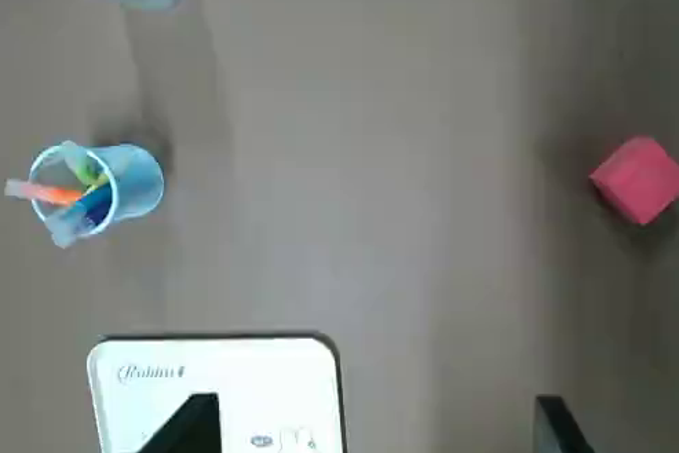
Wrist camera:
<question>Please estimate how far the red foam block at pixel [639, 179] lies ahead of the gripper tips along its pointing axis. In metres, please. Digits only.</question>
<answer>0.375</answer>
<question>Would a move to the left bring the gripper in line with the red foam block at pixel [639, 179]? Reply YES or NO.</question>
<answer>NO.</answer>
